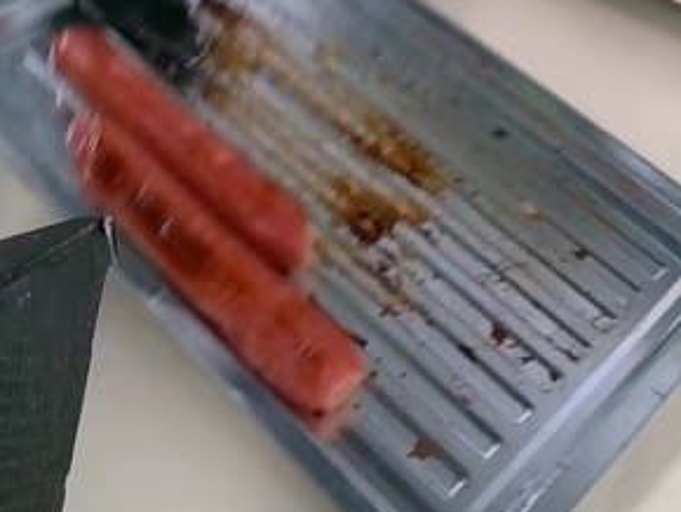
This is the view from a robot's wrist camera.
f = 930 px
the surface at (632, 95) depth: 33.5 cm
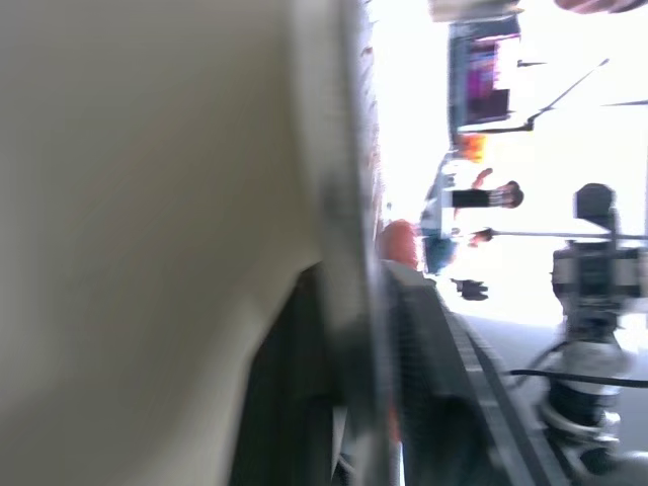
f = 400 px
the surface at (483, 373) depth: 6.3 cm
